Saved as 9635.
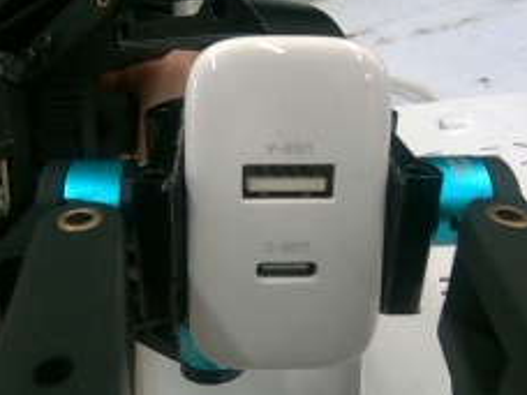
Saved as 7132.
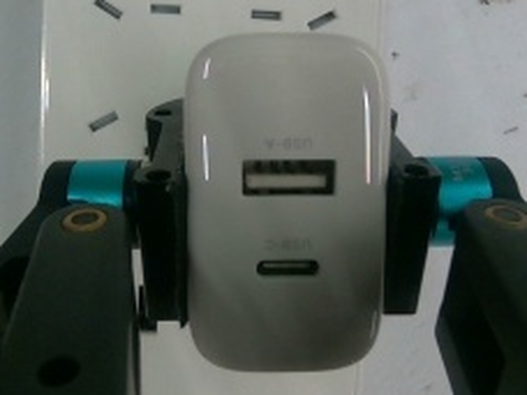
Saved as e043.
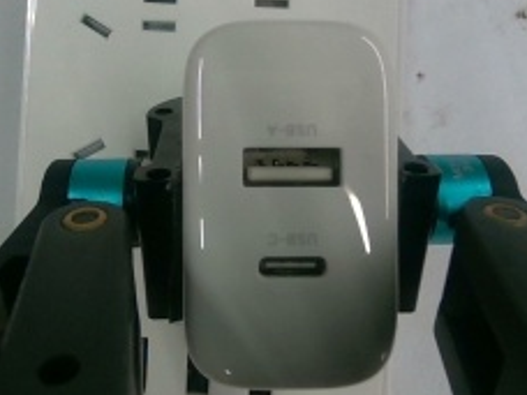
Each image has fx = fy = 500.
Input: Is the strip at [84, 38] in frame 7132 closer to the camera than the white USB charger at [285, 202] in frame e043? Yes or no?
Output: no
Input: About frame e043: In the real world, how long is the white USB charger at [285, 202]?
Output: 59 millimeters
